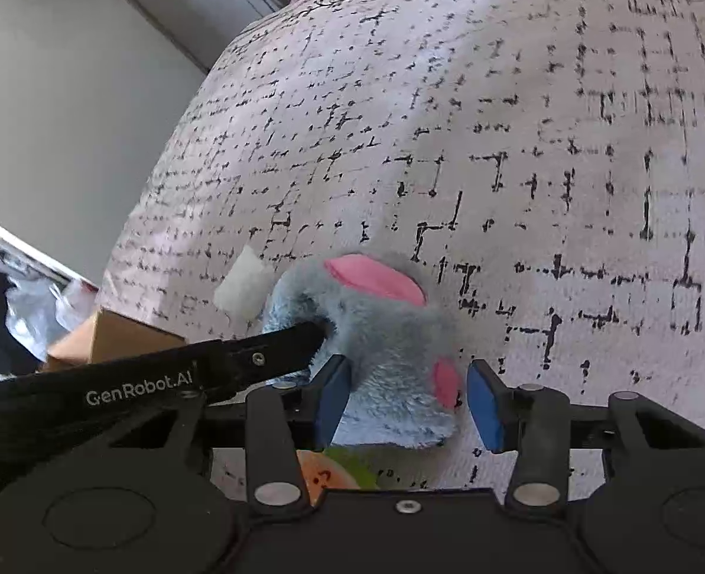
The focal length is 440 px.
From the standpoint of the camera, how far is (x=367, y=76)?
1.148ft

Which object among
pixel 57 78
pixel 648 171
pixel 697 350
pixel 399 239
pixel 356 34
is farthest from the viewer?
pixel 57 78

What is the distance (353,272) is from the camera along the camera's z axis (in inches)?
6.85

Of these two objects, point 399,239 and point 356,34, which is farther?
point 356,34

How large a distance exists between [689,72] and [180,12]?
162.3cm

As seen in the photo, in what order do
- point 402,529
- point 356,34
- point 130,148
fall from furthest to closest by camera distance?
point 130,148, point 356,34, point 402,529

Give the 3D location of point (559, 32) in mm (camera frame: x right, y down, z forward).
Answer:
(132, -167, 232)

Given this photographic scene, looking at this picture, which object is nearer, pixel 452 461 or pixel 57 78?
pixel 452 461

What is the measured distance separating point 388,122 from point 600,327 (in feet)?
0.68

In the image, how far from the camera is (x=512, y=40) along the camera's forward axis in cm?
25.4

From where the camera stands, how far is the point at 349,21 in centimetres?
41.8

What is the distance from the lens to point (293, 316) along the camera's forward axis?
17.5 cm

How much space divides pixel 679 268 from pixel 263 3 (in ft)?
4.63

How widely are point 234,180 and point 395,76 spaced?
0.614 ft

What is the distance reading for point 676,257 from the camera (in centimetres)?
15.1

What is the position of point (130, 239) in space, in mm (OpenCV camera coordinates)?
(-289, -56, 517)

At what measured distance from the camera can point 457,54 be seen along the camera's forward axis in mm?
284

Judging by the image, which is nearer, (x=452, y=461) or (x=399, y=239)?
(x=452, y=461)

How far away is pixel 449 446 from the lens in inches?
7.14

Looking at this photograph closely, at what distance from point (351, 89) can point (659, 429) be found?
0.36m

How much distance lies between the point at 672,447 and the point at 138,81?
1.74 metres

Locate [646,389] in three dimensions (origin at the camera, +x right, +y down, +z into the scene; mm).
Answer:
(114, 42, 142)

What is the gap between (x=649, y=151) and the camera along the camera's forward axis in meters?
0.17
